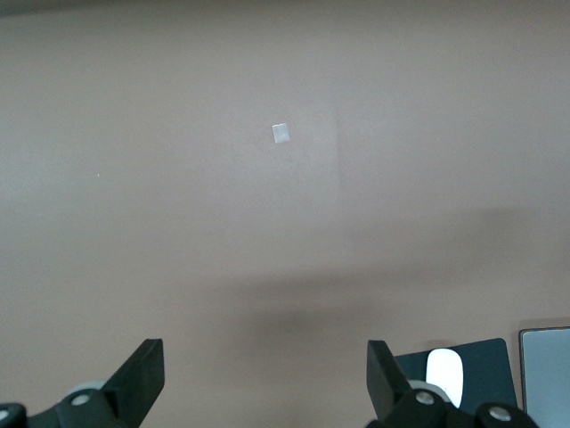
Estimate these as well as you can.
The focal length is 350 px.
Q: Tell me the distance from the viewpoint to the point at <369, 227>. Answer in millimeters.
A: approximately 578 mm
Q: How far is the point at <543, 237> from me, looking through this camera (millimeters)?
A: approximately 560 mm
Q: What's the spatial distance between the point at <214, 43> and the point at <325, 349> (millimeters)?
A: approximately 553 mm
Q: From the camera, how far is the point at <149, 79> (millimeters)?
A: approximately 584 mm
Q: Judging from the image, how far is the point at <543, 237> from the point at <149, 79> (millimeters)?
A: approximately 708 mm
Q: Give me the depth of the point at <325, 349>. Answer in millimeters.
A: approximately 596 mm
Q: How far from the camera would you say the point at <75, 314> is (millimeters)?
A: approximately 622 mm
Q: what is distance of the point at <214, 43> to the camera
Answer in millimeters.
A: approximately 572 mm
